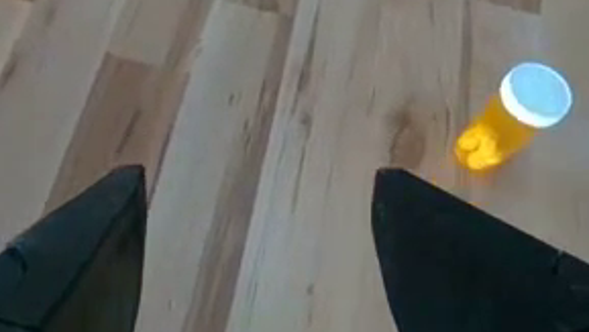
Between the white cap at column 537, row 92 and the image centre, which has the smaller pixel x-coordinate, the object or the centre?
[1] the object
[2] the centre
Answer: 2
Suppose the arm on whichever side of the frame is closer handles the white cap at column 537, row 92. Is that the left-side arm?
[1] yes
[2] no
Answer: 2
